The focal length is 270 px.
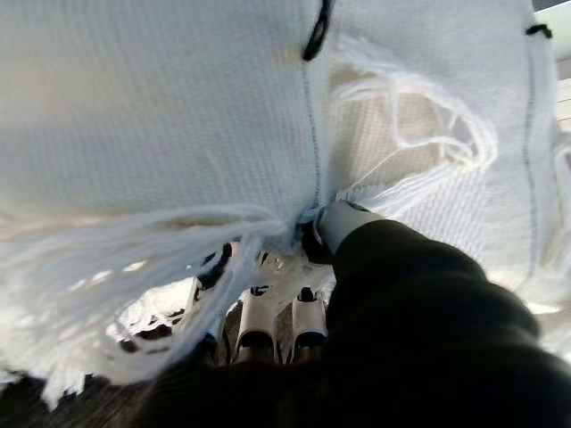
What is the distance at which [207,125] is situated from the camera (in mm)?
93

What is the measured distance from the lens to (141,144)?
0.294 feet

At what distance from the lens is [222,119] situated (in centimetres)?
9.3

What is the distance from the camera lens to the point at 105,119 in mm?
87

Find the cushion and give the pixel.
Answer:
(160,106)

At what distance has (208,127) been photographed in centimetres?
9.3
